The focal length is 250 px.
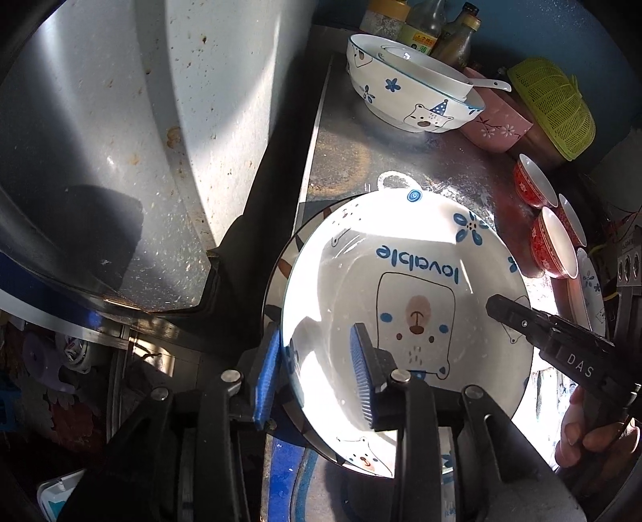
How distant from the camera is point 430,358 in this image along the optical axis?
0.480 feet

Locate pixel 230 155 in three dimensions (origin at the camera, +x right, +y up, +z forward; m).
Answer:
(-0.063, 0.078, 0.153)

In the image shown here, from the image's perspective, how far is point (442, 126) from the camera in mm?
230

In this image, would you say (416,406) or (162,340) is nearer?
(416,406)

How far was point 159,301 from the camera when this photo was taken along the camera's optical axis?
13.4 cm

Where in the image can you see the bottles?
(425, 24)

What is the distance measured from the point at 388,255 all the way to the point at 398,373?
0.099 m

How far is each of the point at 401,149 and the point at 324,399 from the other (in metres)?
0.271

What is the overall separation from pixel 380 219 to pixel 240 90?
0.425ft

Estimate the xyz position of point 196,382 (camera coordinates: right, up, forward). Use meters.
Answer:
(-0.445, -0.413, 0.739)

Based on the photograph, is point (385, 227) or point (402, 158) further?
point (402, 158)

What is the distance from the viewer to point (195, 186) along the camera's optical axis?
115mm

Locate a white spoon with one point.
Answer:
[487, 83]

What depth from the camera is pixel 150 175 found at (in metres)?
0.070

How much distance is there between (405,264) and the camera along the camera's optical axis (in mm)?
164

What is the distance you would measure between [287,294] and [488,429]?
0.316ft

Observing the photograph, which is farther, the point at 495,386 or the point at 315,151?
the point at 315,151

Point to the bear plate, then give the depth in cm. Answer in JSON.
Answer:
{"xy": [405, 304], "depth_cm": 15.7}

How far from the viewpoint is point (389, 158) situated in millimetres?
245

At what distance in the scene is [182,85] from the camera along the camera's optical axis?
0.066 m
